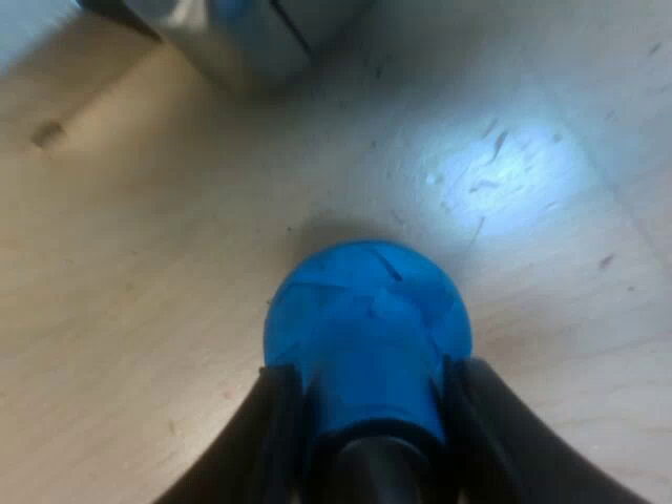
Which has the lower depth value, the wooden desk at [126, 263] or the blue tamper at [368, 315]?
the blue tamper
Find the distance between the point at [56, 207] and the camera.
18.1 cm
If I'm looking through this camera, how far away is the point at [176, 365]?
19.2 cm
